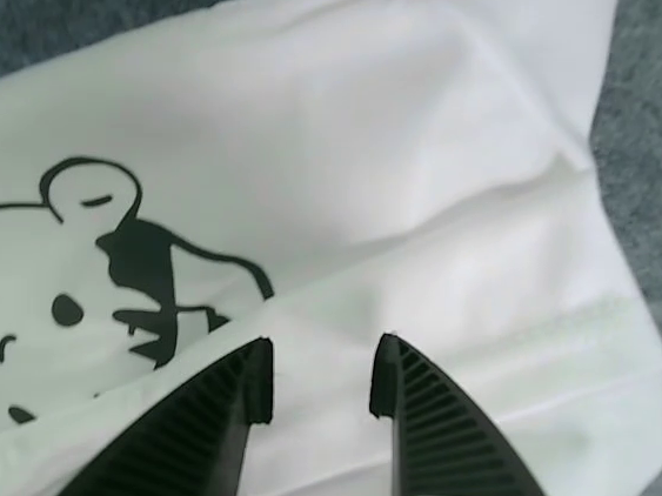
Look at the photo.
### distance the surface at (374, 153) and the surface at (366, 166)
0.4 centimetres

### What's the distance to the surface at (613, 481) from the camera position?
16.7 centimetres

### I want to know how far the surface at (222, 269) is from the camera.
16.7 centimetres

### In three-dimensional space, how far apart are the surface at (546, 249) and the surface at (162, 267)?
11.8 centimetres

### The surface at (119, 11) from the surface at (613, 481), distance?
21.7 centimetres

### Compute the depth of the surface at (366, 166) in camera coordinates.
15.9 centimetres

